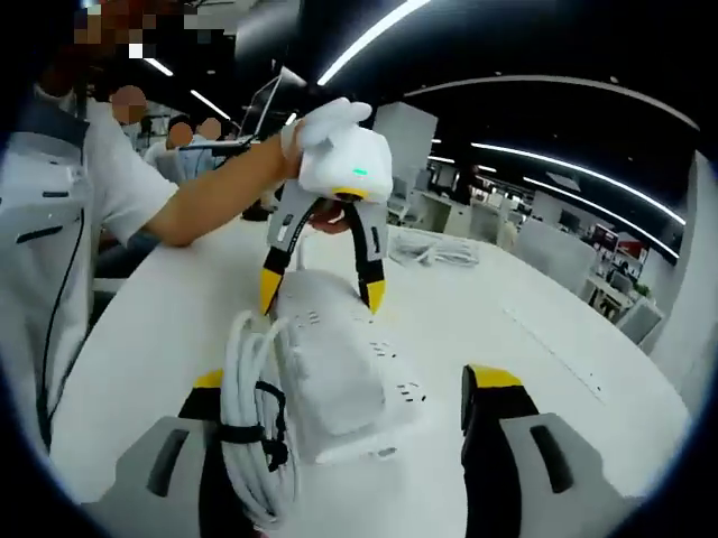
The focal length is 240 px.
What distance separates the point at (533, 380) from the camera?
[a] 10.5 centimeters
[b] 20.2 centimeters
b
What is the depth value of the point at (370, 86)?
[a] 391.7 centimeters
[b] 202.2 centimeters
a
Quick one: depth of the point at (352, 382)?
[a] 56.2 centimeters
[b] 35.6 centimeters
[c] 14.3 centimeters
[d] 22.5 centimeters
c
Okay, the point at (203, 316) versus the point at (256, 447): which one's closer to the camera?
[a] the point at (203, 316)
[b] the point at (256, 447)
b
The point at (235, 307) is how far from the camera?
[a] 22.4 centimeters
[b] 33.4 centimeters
a
